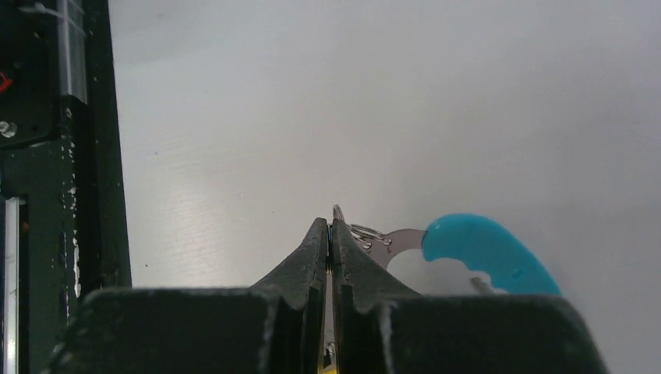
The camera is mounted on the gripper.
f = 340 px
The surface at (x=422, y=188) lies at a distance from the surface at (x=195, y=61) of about 23.8 centimetres.
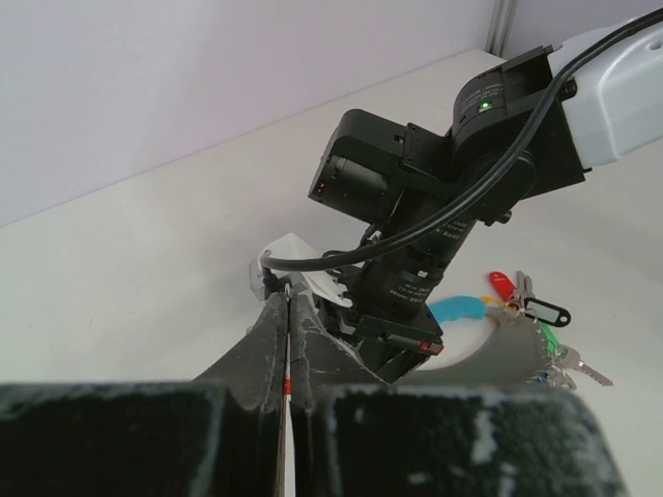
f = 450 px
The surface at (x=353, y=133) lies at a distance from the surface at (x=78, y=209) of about 50.8 centimetres.
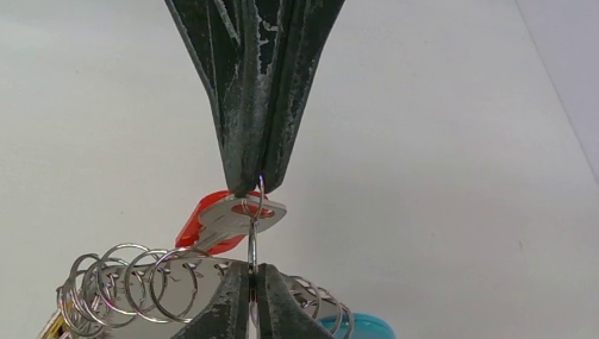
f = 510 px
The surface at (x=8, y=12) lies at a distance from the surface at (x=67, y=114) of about 10.7 centimetres.
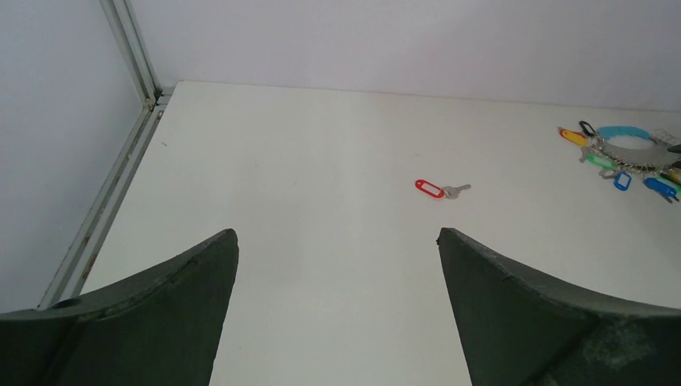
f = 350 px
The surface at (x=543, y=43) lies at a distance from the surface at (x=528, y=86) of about 9.2 centimetres.
